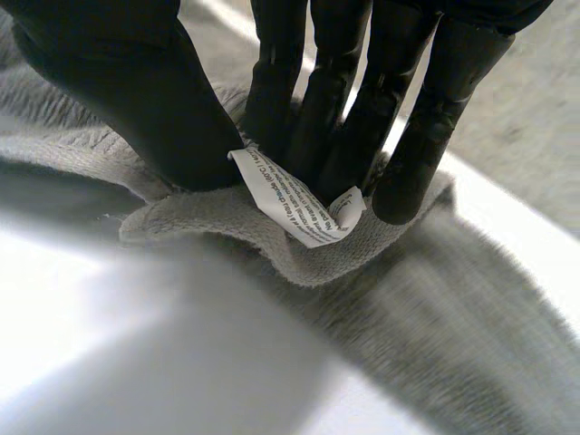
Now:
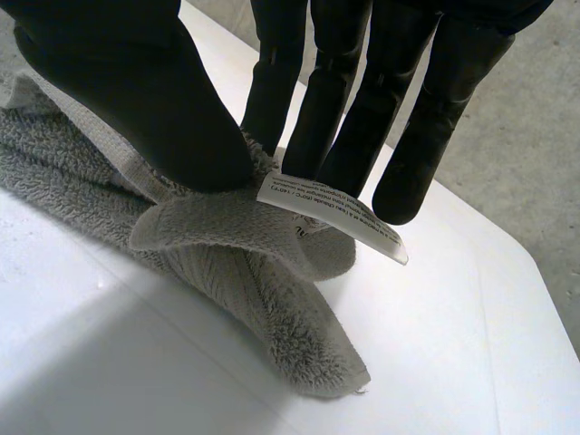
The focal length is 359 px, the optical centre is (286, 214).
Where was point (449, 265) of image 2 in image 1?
out of view
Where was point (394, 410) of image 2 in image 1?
out of view
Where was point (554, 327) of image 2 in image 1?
out of view
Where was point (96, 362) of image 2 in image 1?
out of view
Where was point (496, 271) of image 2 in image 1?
out of view
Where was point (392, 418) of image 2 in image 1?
out of view
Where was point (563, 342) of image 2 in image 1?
out of view
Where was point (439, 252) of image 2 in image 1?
out of view
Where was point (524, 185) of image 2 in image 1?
out of view
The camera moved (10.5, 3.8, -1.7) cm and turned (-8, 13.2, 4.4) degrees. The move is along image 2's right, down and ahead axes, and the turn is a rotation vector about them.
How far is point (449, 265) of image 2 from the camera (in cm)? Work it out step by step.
In image 1: out of view, so can't triangulate
Depth by eye ≈ 35.0 cm
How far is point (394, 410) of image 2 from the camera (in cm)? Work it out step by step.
In image 1: out of view, so can't triangulate
Depth by eye ≈ 17.8 cm
